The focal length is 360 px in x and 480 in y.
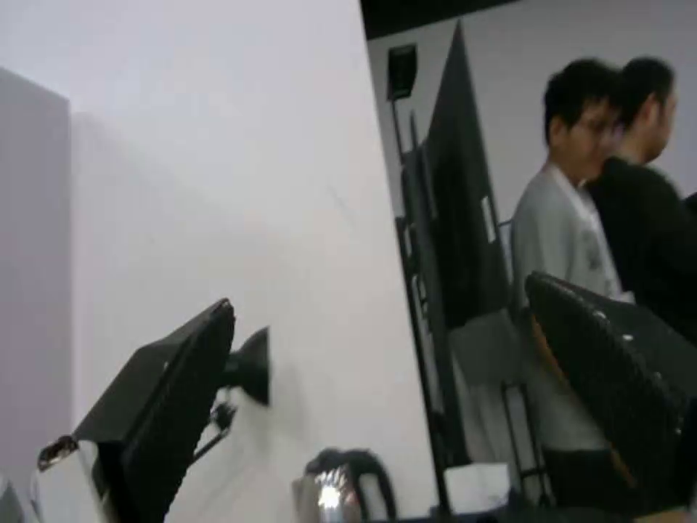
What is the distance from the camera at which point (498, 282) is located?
2.528ft

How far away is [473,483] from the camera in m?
0.744

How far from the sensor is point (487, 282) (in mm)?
809

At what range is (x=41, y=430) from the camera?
0.759m
